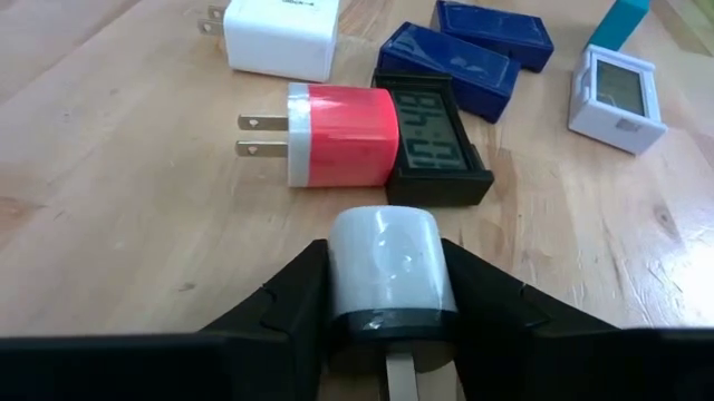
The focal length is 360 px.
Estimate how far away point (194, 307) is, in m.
0.10
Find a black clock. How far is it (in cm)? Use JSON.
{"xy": [435, 138], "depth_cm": 14.0}
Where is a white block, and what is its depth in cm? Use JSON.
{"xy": [391, 262], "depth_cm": 8.4}
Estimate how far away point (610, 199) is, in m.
0.15
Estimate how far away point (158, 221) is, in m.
0.12
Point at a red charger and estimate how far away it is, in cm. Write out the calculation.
Location: (336, 134)
Endpoints: (317, 85), (317, 186)
Size in pixels = 186 - 85 = 101 px
True size ~ 3.3 cm
Depth = focal length * true size / size in pixels = 360 * 3.3 / 101 = 11.8 cm
